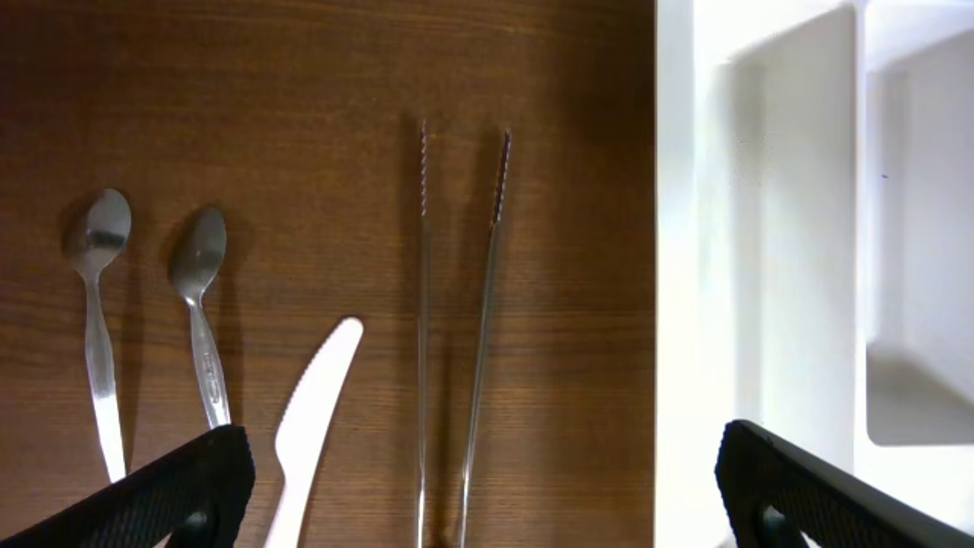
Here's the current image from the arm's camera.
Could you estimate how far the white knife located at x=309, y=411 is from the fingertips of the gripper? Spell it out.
Seventeen centimetres
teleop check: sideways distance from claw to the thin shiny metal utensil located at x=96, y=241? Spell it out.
Left by eighteen centimetres
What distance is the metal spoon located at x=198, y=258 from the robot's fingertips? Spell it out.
Twenty centimetres
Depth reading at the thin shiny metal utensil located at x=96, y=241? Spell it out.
Twenty-three centimetres
